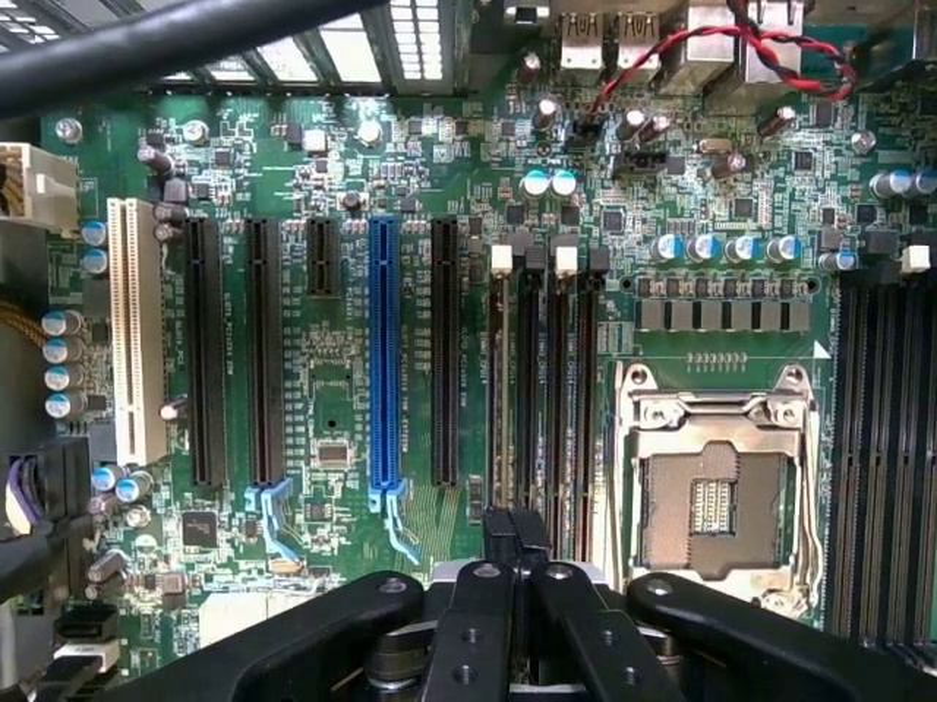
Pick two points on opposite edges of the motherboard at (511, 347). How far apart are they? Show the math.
Real span ≈ 27.2 cm
Opposite edges: (47, 382), (838, 323)
Span in the image = sqrt((838 - 47)^2 + (382 - 323)^2) = 793 px
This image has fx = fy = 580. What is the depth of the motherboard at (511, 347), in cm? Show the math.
Distance = focal length * real span / span in the image = 580 * 27.2 / 793 = 19.9 cm
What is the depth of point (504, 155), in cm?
19.7
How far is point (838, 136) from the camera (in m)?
0.20
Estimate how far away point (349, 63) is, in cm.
17.5
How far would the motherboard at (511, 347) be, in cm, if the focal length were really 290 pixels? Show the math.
Distance = focal length * real span / span in the image = 290 * 27.2 / 793 = 9.9 cm
